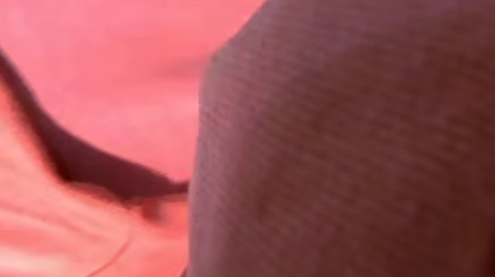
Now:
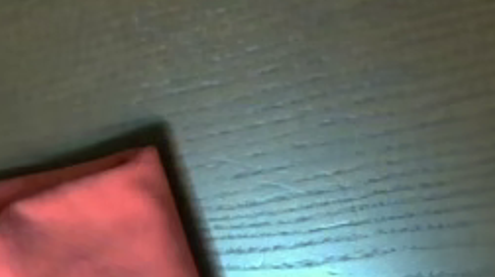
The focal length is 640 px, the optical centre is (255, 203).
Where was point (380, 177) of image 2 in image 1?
out of view
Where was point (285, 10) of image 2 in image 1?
out of view
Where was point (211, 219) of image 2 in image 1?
out of view
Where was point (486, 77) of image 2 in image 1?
out of view
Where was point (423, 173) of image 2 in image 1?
out of view
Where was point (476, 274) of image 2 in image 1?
out of view
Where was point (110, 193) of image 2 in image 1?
out of view
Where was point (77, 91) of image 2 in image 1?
out of view
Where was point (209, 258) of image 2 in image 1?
out of view
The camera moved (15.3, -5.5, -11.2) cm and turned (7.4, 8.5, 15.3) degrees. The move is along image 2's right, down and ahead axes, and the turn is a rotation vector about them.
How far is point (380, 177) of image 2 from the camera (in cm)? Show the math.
Match in image 1: out of view, so can't triangulate
Estimated depth ≈ 21.8 cm
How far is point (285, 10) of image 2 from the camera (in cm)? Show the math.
Match in image 1: out of view, so can't triangulate
Estimated depth ≈ 20.7 cm
